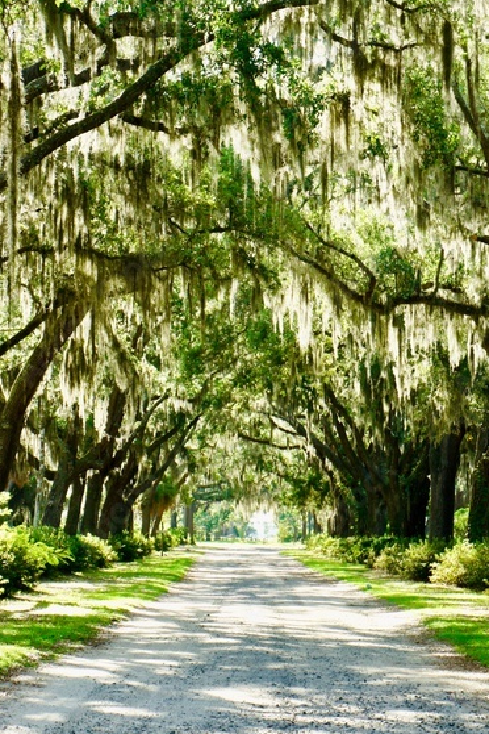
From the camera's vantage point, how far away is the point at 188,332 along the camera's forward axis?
82.0ft

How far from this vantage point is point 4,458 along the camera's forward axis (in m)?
19.4

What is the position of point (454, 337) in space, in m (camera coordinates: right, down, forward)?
(3.33, -0.48, 18.19)

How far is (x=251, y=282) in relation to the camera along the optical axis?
1769 cm

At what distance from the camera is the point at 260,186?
52.4 ft

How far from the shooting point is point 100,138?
14145 millimetres

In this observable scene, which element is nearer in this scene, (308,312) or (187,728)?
(187,728)

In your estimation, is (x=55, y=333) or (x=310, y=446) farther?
(x=310, y=446)

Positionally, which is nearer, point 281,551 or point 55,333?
point 55,333

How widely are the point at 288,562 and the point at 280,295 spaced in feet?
102

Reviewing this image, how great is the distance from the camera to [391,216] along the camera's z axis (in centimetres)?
1593

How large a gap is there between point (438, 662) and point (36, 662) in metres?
3.86

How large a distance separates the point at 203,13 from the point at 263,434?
34256 mm

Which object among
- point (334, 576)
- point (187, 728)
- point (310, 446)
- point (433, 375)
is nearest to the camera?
point (187, 728)

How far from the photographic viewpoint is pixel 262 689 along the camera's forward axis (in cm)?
912

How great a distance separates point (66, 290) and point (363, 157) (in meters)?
4.83

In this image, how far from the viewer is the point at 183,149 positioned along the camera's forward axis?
15.1 metres

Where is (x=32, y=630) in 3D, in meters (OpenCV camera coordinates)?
(-2.39, 2.96, 12.87)

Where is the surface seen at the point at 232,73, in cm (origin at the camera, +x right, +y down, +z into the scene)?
(-14, -335, 1284)

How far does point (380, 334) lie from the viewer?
57.0ft

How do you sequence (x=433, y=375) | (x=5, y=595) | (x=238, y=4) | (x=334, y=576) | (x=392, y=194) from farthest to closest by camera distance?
(x=334, y=576) > (x=433, y=375) > (x=5, y=595) > (x=392, y=194) > (x=238, y=4)

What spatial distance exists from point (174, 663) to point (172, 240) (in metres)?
6.74

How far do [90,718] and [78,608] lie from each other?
890 centimetres
